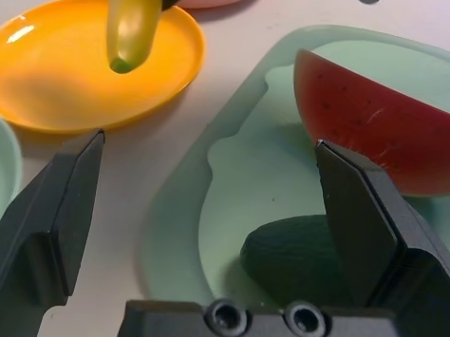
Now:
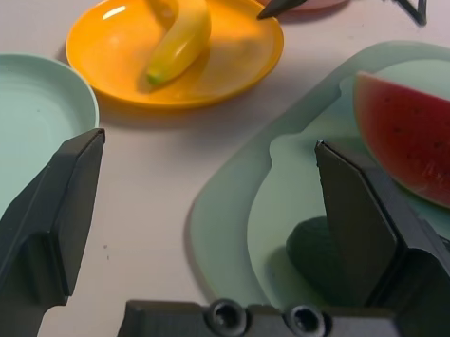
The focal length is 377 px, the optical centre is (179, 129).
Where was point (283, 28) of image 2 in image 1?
[201, 26]
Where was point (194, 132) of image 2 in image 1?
[128, 152]
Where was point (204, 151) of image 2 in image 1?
[142, 170]
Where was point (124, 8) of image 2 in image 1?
[33, 28]
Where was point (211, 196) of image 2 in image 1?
[156, 218]
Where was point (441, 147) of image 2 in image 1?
[370, 130]
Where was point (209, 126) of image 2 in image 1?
[143, 143]
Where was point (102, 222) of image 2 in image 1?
hidden
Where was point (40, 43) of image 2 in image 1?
out of view
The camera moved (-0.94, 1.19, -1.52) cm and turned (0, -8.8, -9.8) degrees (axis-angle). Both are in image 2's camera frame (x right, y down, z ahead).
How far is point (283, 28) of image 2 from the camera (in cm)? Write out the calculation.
Match in image 1: (201, 26)
Lens distortion: small
Without the rotation = (201, 26) rotated by (0, 8.8, 9.8) degrees = (278, 34)
Parallax in y = 34 - 28 = 6 px, too small to triangulate
Estimated depth ≈ 39.7 cm
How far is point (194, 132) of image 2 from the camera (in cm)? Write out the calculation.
Match in image 1: (128, 152)
Lens distortion: small
Without the rotation = (128, 152) rotated by (0, 8.8, 9.8) degrees = (183, 148)
Parallax in y = 148 - 132 = 16 px
Pixels from centre = 148 - 129 = 19 px
Depth = (focal length × move down - pixels from centre × move ahead) / parallax = (377 × 1.19 - 19 × (-1.52)) / 16 = (448.63 - (-28.88)) / 16 = 477.51 / 16 = 29.8 cm
